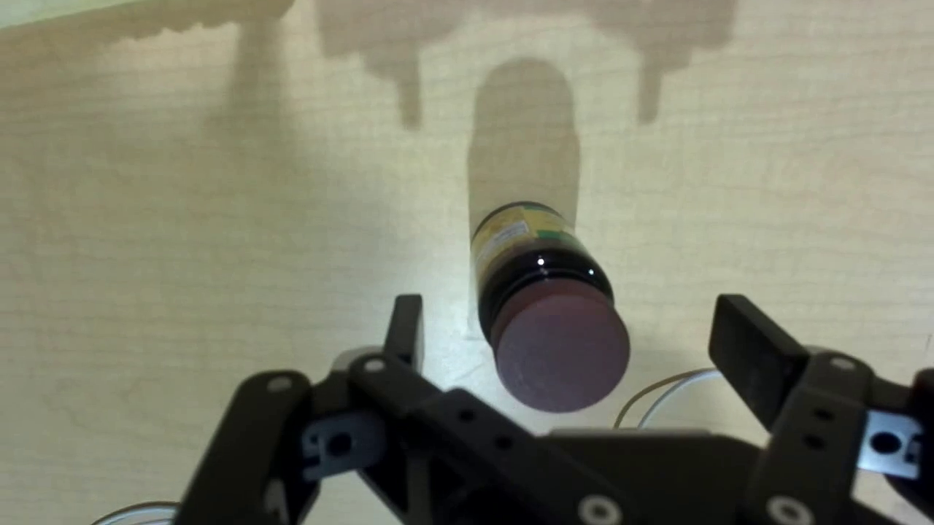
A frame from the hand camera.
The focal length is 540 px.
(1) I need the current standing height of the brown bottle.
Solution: The brown bottle stands 9.3 cm high.
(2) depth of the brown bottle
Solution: The brown bottle sits 15.6 cm from the camera.
